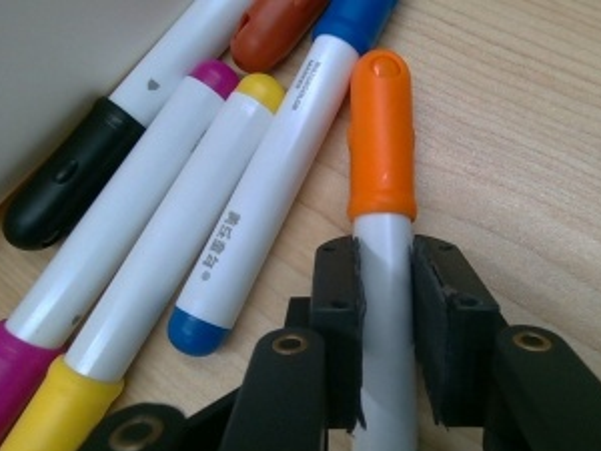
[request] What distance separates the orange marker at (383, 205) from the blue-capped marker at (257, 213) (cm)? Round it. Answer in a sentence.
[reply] The straight-line distance between the orange marker at (383, 205) and the blue-capped marker at (257, 213) is 4 cm.
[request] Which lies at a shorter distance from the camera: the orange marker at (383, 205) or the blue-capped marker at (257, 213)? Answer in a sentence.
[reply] Depth-wise, of the orange marker at (383, 205) and the blue-capped marker at (257, 213), the nearer is the orange marker.
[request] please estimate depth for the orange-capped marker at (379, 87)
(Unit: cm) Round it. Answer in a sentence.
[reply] From the viewpoint of this photo, the orange-capped marker at (379, 87) is 9 cm away.
